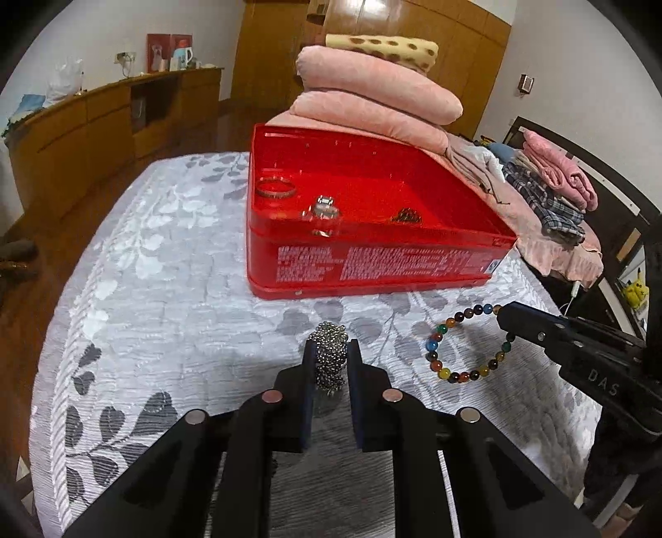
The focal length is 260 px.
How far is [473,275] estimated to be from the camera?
8.61 inches

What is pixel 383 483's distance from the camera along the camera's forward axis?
10.3 cm

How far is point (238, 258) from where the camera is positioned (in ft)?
0.640

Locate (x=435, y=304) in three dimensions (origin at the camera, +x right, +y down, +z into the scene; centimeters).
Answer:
(9.0, 1.9, 20.6)

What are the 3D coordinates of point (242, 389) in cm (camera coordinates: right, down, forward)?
(-4.9, 5.9, 12.7)

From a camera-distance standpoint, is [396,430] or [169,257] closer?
[396,430]

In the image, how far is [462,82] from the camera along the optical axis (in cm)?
213.6

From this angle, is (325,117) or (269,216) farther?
(325,117)

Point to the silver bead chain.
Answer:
[330,360]

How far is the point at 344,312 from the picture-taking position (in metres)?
0.181

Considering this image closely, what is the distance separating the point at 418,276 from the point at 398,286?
0.019m

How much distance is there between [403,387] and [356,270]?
3.27 inches

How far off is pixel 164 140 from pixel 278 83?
219.3 centimetres

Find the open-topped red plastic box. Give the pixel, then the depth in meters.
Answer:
(372, 257), 0.164 meters

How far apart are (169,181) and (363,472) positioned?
354 mm

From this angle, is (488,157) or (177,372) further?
(488,157)

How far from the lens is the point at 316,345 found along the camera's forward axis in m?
0.122

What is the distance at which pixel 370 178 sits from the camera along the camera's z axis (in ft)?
1.185

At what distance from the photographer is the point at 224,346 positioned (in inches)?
5.59
